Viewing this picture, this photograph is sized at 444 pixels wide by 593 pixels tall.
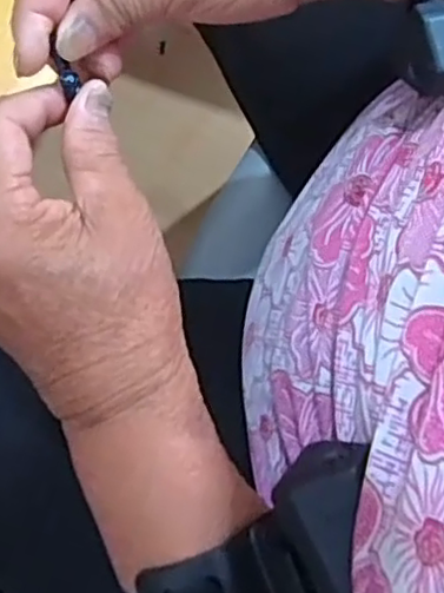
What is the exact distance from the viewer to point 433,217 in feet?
0.85

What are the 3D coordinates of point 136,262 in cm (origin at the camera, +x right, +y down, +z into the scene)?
(-3.0, -1.3, 26.3)

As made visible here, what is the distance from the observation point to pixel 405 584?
0.711 ft

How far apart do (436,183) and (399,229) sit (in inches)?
0.87

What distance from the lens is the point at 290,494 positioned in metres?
0.25

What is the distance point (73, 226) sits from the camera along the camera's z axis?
0.26 meters

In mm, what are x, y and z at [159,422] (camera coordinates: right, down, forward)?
(-22, 40, 264)

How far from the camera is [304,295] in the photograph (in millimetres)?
324

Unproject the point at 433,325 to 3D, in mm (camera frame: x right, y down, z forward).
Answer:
(65, 7, 247)

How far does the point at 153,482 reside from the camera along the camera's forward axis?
26.3 cm

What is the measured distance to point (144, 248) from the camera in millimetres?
266

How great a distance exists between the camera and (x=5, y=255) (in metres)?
0.24

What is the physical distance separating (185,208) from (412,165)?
622mm

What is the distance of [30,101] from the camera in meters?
0.27
